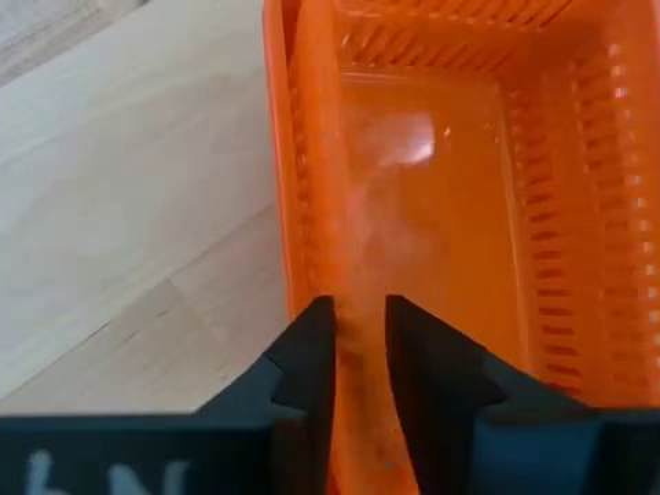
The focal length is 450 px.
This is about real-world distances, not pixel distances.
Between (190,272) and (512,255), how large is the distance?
127mm

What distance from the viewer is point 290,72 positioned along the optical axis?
128 mm

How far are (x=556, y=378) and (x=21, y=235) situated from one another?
7.95 inches

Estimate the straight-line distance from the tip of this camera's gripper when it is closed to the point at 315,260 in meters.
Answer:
0.020

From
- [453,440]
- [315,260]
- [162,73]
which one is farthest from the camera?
[162,73]

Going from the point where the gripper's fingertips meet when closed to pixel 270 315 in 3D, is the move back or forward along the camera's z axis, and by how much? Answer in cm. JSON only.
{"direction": "forward", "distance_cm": 6.3}

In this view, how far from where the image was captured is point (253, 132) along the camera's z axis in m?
0.176

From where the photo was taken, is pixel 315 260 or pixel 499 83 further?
pixel 499 83

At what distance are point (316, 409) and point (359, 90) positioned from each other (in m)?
0.126

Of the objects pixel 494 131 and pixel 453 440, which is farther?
pixel 494 131

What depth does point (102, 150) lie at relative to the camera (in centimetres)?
16.2

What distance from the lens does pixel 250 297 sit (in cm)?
17.2

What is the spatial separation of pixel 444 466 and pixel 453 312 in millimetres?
102

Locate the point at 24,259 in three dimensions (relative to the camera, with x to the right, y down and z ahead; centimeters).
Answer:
(-10.9, 0.4, 15.3)

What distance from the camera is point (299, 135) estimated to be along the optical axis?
122 millimetres

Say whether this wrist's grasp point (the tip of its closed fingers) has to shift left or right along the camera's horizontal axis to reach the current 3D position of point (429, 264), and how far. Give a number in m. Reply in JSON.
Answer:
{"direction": "right", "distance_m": 0.031}

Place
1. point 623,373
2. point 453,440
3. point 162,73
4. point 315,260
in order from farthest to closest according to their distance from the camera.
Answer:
1. point 162,73
2. point 623,373
3. point 315,260
4. point 453,440

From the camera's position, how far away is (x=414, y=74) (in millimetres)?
169

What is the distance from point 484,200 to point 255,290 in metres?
0.098

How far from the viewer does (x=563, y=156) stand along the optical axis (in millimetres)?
165

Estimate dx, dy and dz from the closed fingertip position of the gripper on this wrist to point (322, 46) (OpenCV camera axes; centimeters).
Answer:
(-0.9, -7.0, 0.4)

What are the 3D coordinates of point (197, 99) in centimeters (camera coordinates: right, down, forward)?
(-5.2, -5.8, 17.2)

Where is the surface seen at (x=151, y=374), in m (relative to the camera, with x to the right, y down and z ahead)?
(-0.066, 0.047, 0.160)

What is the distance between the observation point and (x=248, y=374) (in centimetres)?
6.7

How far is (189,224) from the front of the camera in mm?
168

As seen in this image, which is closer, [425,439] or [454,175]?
[425,439]

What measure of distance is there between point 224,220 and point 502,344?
0.117 meters
